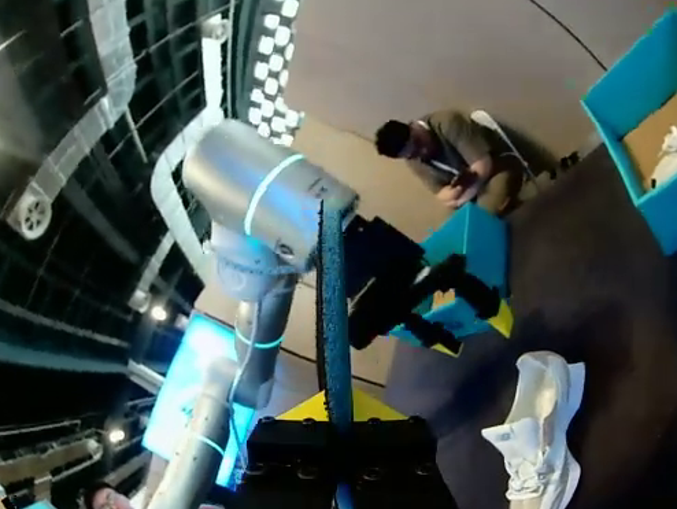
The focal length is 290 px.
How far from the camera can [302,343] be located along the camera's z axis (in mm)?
2074

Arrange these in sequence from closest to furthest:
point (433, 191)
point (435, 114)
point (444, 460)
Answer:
point (444, 460) → point (435, 114) → point (433, 191)

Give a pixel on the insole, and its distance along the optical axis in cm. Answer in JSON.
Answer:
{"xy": [333, 309], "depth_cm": 9.1}

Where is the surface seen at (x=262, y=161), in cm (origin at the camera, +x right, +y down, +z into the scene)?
(-7.3, -9.1, 26.3)

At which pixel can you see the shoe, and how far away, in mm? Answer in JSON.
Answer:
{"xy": [544, 435], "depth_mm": 232}

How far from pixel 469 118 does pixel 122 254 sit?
231.70 inches

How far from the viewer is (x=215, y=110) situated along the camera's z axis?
513.7cm

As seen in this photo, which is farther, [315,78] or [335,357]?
[315,78]

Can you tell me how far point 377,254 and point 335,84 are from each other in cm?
173.8

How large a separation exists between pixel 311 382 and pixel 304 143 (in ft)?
7.299

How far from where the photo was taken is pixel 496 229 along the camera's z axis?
2.245 ft

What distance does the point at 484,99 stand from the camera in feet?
4.181

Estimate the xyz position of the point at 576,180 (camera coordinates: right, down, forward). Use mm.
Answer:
(534, -186, 475)

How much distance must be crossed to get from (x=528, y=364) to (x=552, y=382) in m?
0.049

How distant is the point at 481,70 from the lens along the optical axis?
3.646 feet

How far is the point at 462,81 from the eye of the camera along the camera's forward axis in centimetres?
123.3

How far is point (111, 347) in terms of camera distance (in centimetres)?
467.1

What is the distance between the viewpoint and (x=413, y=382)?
82.9 cm
